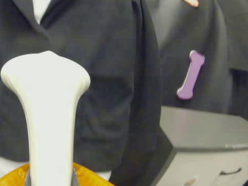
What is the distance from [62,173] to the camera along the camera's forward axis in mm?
103

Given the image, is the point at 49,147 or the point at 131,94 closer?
the point at 49,147

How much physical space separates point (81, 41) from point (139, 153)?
1.078ft

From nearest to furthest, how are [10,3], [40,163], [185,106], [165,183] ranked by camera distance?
[40,163] < [10,3] < [165,183] < [185,106]

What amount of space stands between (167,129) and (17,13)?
1.520 ft

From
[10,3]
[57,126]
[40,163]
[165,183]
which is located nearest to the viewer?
[40,163]

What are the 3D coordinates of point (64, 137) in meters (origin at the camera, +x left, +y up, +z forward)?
(0.046, -0.042, 0.123)

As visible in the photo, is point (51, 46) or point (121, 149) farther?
point (121, 149)

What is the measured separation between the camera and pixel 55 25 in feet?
0.911

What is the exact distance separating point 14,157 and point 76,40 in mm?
312

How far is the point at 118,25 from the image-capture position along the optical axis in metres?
0.316

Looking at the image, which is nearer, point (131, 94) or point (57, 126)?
point (57, 126)

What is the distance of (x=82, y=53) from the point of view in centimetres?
29.0

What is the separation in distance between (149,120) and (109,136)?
0.115 m

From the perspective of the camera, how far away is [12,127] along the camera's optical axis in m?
0.276

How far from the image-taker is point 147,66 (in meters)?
0.381

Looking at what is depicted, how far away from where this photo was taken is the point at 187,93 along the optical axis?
3.142 feet

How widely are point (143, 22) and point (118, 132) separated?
0.942 ft

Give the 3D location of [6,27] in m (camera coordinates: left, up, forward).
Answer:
(0.228, 0.166, 0.256)

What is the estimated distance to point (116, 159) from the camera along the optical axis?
327 mm

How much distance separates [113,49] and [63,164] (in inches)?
10.22

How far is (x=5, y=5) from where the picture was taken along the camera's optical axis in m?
0.245

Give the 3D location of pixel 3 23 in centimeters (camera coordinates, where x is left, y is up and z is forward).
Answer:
(23.4, 18.1, 25.3)
